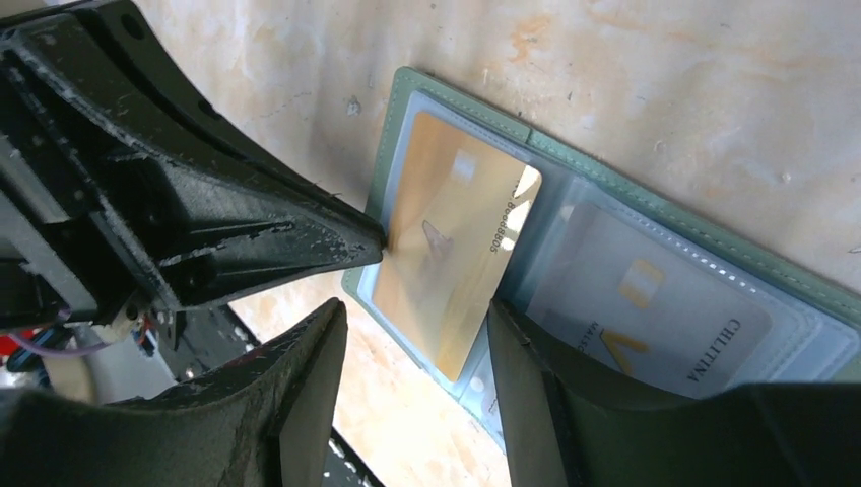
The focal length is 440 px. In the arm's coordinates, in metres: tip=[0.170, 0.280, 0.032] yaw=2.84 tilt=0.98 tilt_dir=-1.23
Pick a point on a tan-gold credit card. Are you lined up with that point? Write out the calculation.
Tan-gold credit card: at (467, 188)
Going straight down, the gripper lands at: (447, 298)
Error right in the image ≈ 0.010 m
Error up in the image ≈ 0.040 m
Image right, in the arm's axes = (cos(yaw), sin(yaw)) = (cos(2.84), sin(2.84)) = (-0.955, 0.297)
Image up, in the arm's axes = (-sin(yaw), cos(yaw)) = (-0.297, -0.955)
Move = error right × image right + error up × image up = 0.010 × (-0.955, 0.297) + 0.040 × (-0.297, -0.955) = (-0.021, -0.035) m
New position = tip + move = (0.170, 0.280) + (-0.021, -0.035) = (0.149, 0.245) m
Length of the move = √((-0.021)² + (-0.035)²) = 0.041 m
Lined up (within 0.02 m)? 0.041 ≥ 0.02, so no
